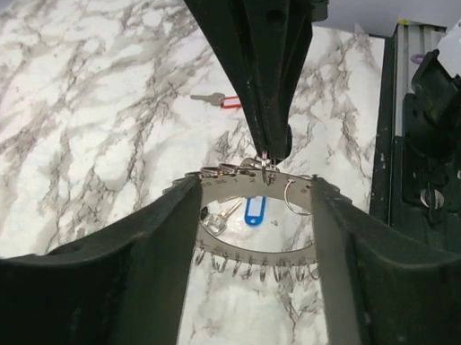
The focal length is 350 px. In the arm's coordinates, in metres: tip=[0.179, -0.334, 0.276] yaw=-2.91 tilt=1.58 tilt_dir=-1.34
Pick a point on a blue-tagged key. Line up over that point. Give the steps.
Blue-tagged key: at (255, 204)
Where the gripper would land: (256, 329)
Gap right in the image ≈ -0.005 m
Gap up in the image ≈ 0.137 m
Image right, in the arm's axes = (cos(yaw), sin(yaw)) = (cos(-2.91), sin(-2.91)) = (-0.973, -0.230)
Image up, in the arm's axes = (-sin(yaw), cos(yaw)) = (0.230, -0.973)
Move = gap right × image right + gap up × image up = -0.005 × (-0.973, -0.230) + 0.137 × (0.230, -0.973) = (0.036, -0.132) m
New position = tip + move = (0.179, -0.334) + (0.036, -0.132) = (0.215, -0.466) m
Distance to move = √(0.036² + (-0.132)²) = 0.137 m
Lined up to begin with (within 0.02 m)? 0.137 ≥ 0.02, so no
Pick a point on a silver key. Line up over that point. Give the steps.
Silver key: at (215, 99)
Where the gripper would land: (256, 329)
Gap right in the image ≈ -0.070 m
Gap up in the image ≈ 0.312 m
Image right, in the arm's axes = (cos(yaw), sin(yaw)) = (cos(-2.91), sin(-2.91)) = (-0.973, -0.230)
Image up, in the arm's axes = (-sin(yaw), cos(yaw)) = (0.230, -0.973)
Move = gap right × image right + gap up × image up = -0.070 × (-0.973, -0.230) + 0.312 × (0.230, -0.973) = (0.140, -0.287) m
New position = tip + move = (0.179, -0.334) + (0.140, -0.287) = (0.319, -0.621) m
Distance to move = √(0.140² + (-0.287)²) = 0.319 m
Lined up to begin with (within 0.02 m)? 0.319 ≥ 0.02, so no
